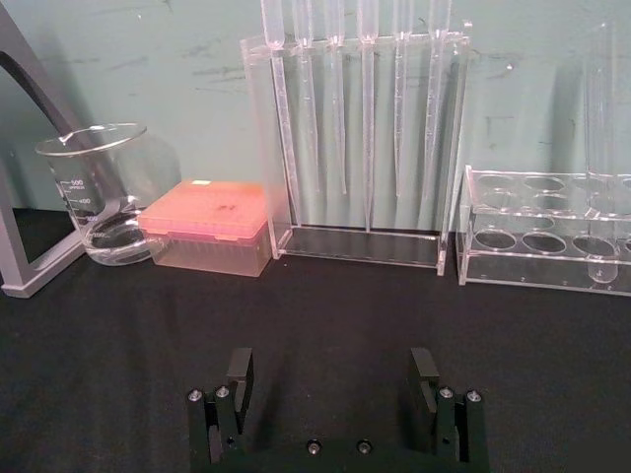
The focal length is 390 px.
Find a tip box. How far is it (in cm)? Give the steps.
Location: (208, 227)
Opposite edges: (139, 225), (267, 230)
Size in the image = √((267 − 139)² + (230 − 225)²) = 128 px
Physical size ≈ 11.8 cm
Depth = focal length × physical size ÷ size in the image = 390 × 11.8 ÷ 128 = 36.0 cm
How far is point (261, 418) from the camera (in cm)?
22.6
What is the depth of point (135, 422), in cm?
23.1
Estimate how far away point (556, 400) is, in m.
0.219
